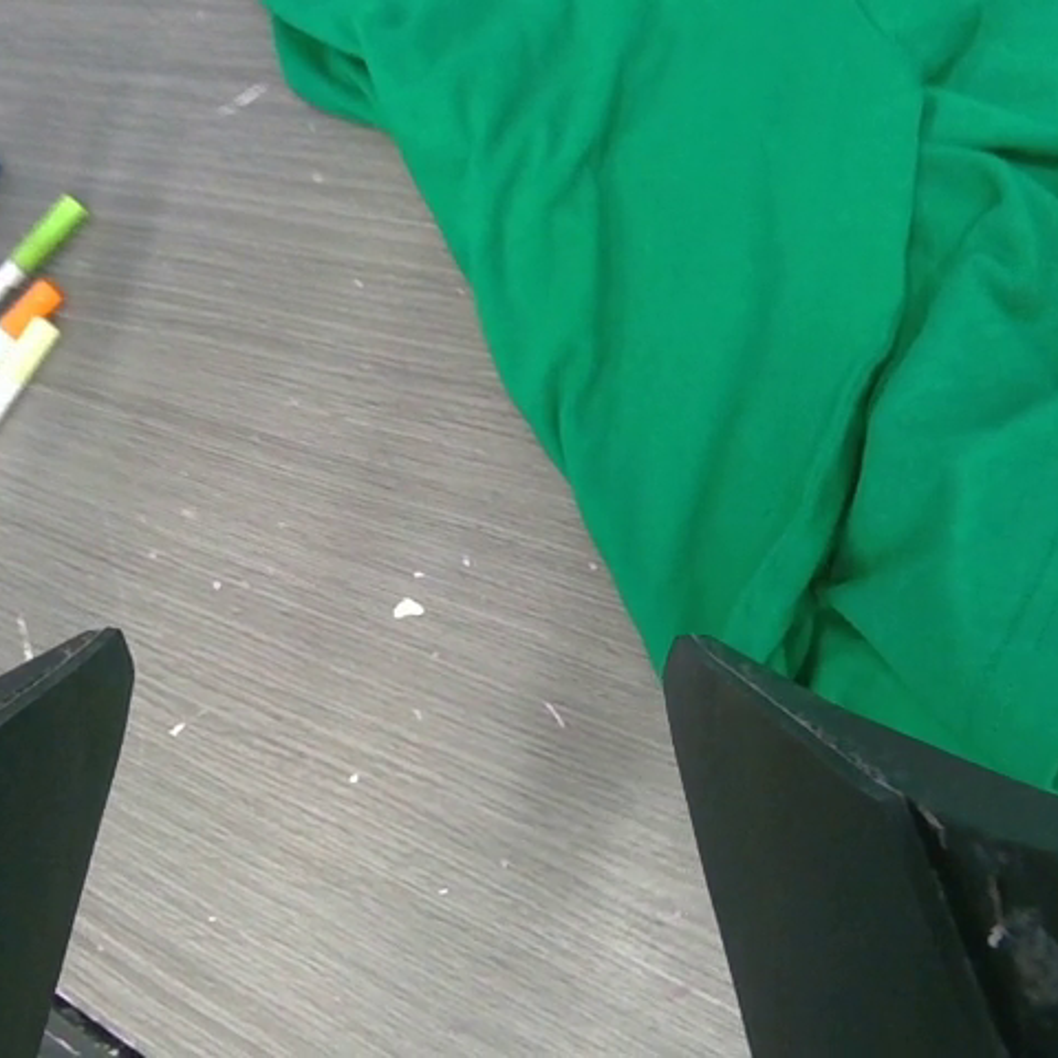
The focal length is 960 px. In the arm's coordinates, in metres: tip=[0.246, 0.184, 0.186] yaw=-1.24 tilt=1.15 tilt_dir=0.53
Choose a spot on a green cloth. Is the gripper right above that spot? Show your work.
Green cloth: at (904, 254)
Where the gripper would land: (615, 714)
Gap right in the image ≈ 0.098 m
Gap up in the image ≈ 0.131 m
Image right, in the arm's axes = (cos(yaw), sin(yaw)) = (cos(-1.24), sin(-1.24)) = (0.325, -0.946)
Image up, in the arm's axes = (-sin(yaw), cos(yaw)) = (0.946, 0.325)
Move = gap right · image right + gap up · image up = 0.098 · (0.325, -0.946) + 0.131 · (0.946, 0.325) = (0.156, -0.050) m
Goal = tip + move = (0.246, 0.184) + (0.156, -0.050) = (0.402, 0.134) m
Length of the move = √(0.156² + (-0.050)²) = 0.164 m
Lined up (within 0.02 m)? 0.164 ≥ 0.02, so no
